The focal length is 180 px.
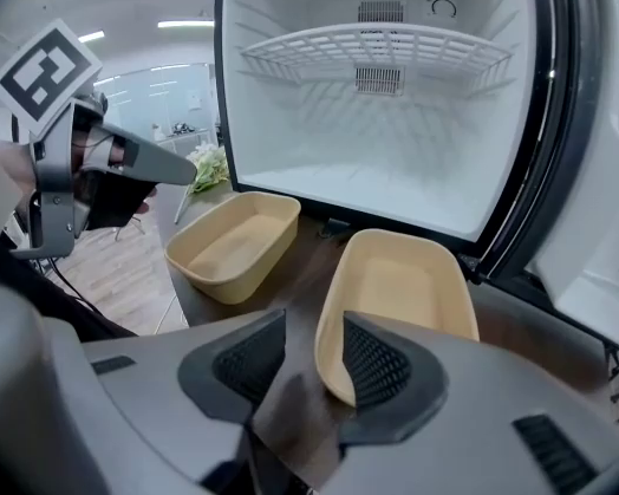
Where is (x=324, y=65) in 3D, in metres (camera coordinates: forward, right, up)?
(0.266, 0.027, 0.386)

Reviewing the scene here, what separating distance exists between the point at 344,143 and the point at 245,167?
230mm

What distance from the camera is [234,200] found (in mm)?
259

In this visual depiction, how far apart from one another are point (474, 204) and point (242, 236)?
321 millimetres

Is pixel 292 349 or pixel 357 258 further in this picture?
pixel 357 258

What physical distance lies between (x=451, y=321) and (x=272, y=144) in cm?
39.4

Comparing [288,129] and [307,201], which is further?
[288,129]

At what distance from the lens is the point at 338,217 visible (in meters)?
0.247

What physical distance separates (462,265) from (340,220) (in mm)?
174

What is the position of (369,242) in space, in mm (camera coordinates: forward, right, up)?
(183, 63, 4)

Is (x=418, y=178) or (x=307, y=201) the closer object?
(x=307, y=201)

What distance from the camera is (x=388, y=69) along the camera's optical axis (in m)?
0.225

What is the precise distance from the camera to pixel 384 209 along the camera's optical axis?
0.213 metres

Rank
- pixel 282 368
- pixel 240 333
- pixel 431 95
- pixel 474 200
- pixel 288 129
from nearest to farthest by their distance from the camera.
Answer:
pixel 240 333 → pixel 282 368 → pixel 474 200 → pixel 431 95 → pixel 288 129

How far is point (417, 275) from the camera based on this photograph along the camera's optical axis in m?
0.176

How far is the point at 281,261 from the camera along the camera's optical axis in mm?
223

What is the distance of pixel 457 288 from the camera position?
135 mm

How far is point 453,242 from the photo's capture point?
0.185m

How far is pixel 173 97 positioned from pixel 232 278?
479.6cm

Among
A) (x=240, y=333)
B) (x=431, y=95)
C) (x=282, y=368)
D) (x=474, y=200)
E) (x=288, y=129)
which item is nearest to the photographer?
(x=240, y=333)

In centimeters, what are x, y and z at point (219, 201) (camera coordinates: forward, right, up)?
(34.9, -19.3, 9.4)

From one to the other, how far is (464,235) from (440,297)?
0.088 meters

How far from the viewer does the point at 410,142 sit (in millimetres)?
295
